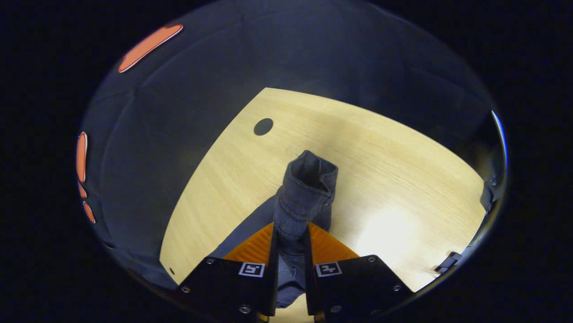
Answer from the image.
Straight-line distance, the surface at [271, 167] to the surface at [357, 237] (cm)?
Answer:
They're about 20.4 cm apart.
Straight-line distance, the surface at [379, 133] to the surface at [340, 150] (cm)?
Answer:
They're about 8.5 cm apart.
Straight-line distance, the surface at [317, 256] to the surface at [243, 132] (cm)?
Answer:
They're about 35.2 cm apart.
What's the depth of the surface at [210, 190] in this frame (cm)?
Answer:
I'd say 31.6 cm.
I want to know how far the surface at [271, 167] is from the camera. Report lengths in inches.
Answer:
Around 10.8 in.
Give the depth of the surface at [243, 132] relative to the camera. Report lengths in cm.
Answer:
Close to 36.1 cm.
